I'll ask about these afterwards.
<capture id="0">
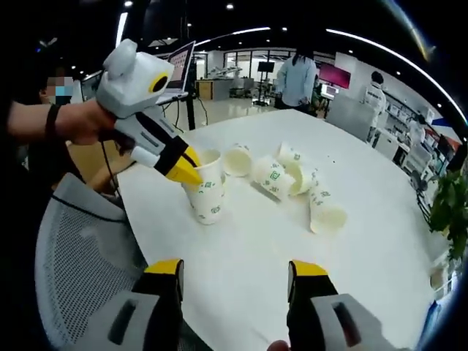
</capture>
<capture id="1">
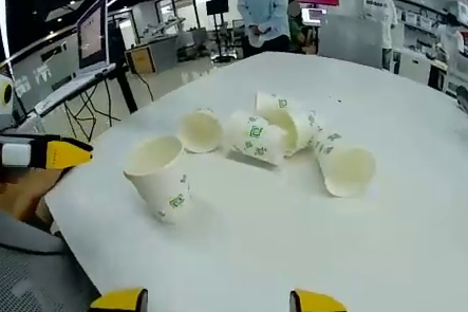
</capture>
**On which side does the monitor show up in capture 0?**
Right.

